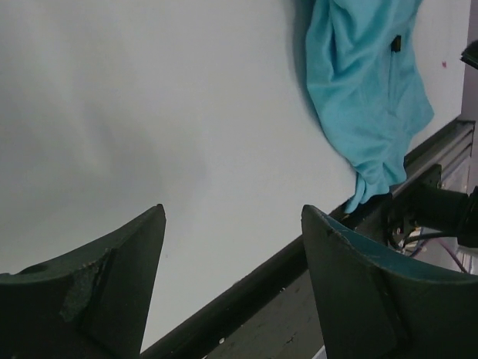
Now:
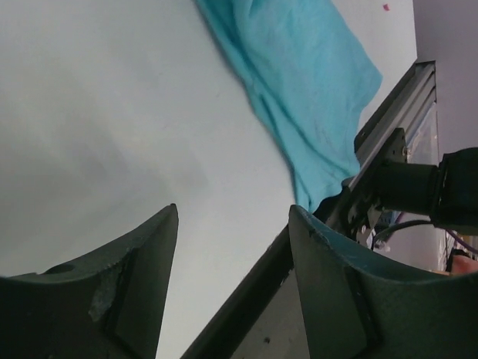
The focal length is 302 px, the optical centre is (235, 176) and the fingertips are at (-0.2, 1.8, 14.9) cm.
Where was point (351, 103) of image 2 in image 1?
[407, 125]
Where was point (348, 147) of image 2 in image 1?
[399, 159]
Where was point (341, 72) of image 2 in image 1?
[405, 100]
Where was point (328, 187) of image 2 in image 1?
[379, 184]
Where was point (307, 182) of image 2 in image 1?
[367, 173]
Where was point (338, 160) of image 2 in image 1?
[391, 165]
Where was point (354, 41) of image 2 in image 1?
[419, 80]
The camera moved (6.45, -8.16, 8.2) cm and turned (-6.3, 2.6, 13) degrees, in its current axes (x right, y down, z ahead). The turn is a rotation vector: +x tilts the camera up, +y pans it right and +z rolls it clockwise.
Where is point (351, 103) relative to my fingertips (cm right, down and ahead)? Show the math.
In image 1: (407, 125)
Lens distortion: small
With the camera's turn undone = (407, 125) rotated by (6.3, -2.6, -13) degrees = (375, 55)
Disparity in y = 55 - 103 = -48 px
Pixels from centre = 55 - 176 = -121 px
Depth = (focal length × move down - pixels from centre × move ahead) / disparity = (302 × (-8.16) - (-121) × 8.2) / (-48) = (-2464.32 - (-992.2)) / (-48) = -1472.12 / (-48) = 30.7 cm
Right of the camera = (x - centre x) × depth / focal length = (351 - 235) × 30.7 / 302 = 11.8 cm
Down from the camera = (y - centre y) × depth / focal length = (103 - 176) × 30.7 / 302 = -7.4 cm
From the fingertips = (right, down, depth) - fingertips = (11.8, -7.4, 30.7) - (-0.2, 1.8, 14.9) = (12.0, -9.2, 15.8) cm
Would the fingertips close on that exact spot? no
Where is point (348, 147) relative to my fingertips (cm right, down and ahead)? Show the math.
In image 1: (399, 159)
Lens distortion: small
With the camera's turn undone = (399, 159) rotated by (6.3, -2.6, -13) degrees = (373, 91)
Disparity in y = 91 - 147 = -56 px
Pixels from centre = 91 - 176 = -85 px
Depth = (focal length × move down - pixels from centre × move ahead) / disparity = (302 × (-8.16) - (-85) × 8.2) / (-56) = (-2464.32 - (-697)) / (-56) = -1767.32 / (-56) = 31.6 cm
Right of the camera = (x - centre x) × depth / focal length = (348 - 235) × 31.6 / 302 = 11.8 cm
Down from the camera = (y - centre y) × depth / focal length = (147 - 176) × 31.6 / 302 = -3.0 cm
From the fingertips = (right, down, depth) - fingertips = (11.8, -3.0, 31.6) - (-0.2, 1.8, 14.9) = (12.0, -4.8, 16.7) cm
Would the fingertips close on that exact spot? no
